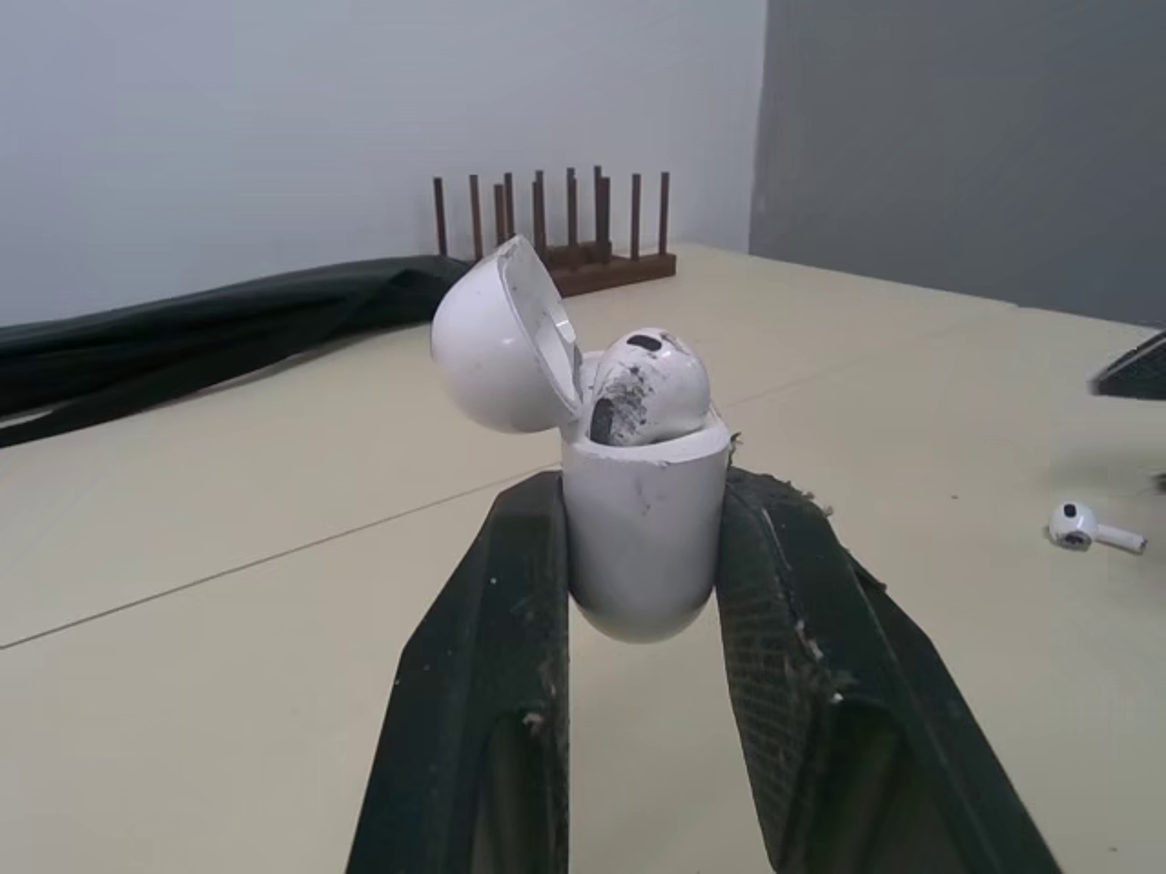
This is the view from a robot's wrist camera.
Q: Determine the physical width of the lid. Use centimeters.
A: 1.7 cm.
